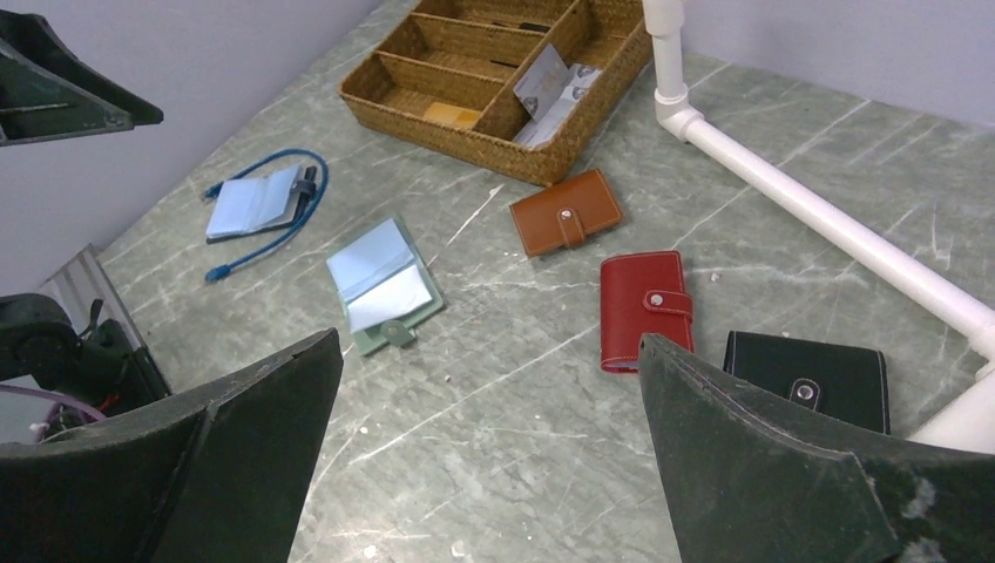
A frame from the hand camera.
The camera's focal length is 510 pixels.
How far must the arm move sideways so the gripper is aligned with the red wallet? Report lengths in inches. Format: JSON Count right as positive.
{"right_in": 4.9}
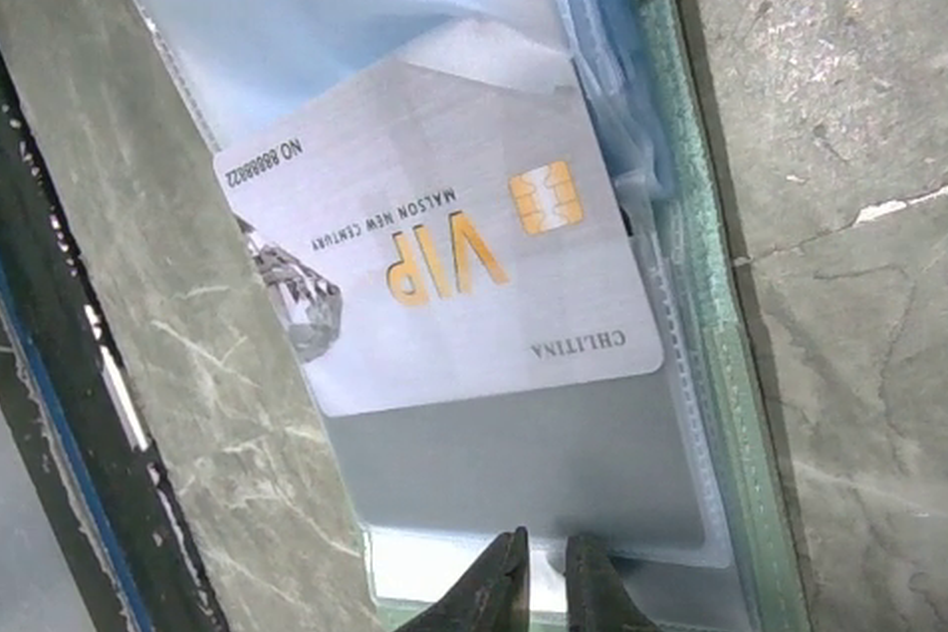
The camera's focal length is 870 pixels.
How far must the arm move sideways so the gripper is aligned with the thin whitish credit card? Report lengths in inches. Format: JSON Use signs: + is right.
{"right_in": -0.8}
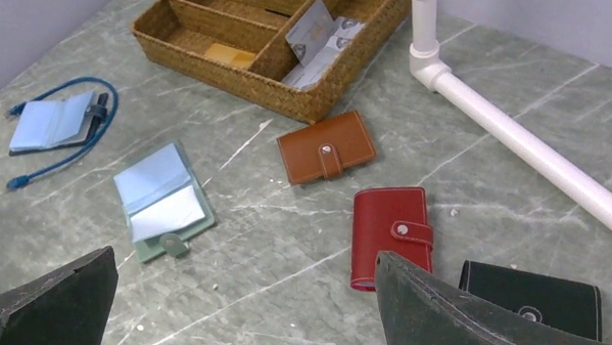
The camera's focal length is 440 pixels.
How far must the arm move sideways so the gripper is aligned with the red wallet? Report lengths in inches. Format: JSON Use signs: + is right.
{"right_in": 5.3}
